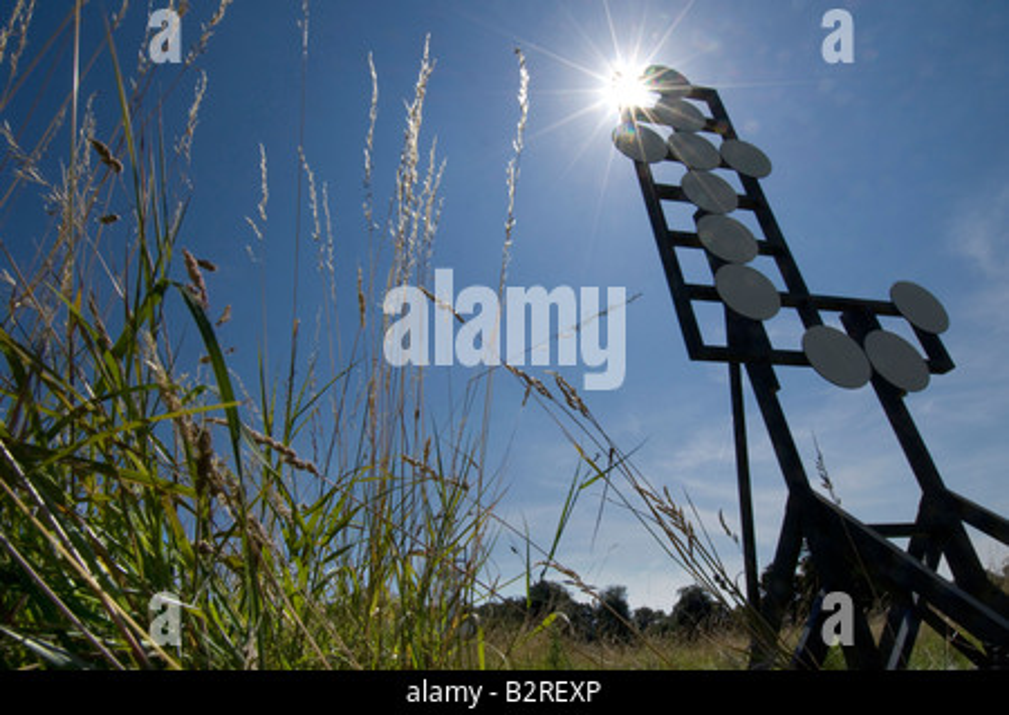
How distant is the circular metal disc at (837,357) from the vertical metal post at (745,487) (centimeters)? approx. 100.5 centimeters
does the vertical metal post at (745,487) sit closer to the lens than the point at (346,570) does no
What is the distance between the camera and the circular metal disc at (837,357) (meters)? approx. 4.810 meters
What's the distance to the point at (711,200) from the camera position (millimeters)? approx. 5266 millimeters
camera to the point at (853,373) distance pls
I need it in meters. approx. 4.787 meters
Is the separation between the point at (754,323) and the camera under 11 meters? yes
